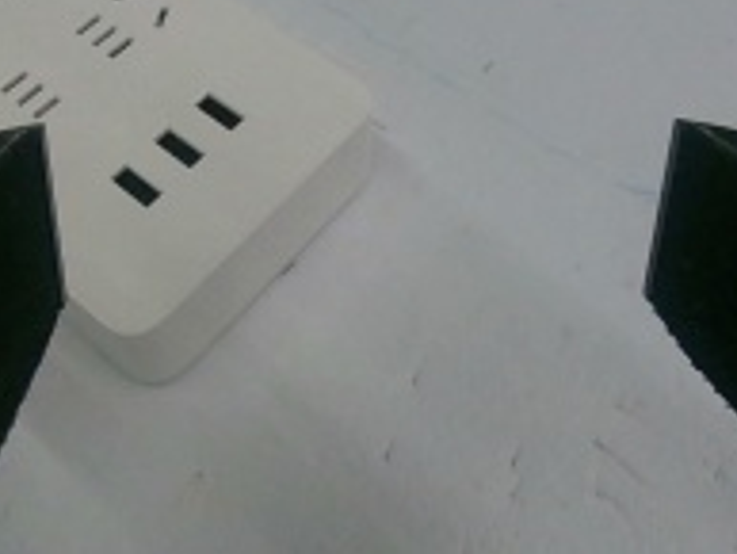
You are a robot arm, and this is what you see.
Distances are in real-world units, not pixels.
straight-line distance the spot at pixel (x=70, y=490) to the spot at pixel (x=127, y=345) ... 0.037 meters.
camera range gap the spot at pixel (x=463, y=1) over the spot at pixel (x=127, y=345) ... 0.082 meters.
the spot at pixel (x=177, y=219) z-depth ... 0.183 meters.
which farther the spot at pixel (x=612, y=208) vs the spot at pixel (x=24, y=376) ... The spot at pixel (x=612, y=208).
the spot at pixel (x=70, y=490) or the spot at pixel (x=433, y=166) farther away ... The spot at pixel (x=433, y=166).
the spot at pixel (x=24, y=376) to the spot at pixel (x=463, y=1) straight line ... 0.200 meters.
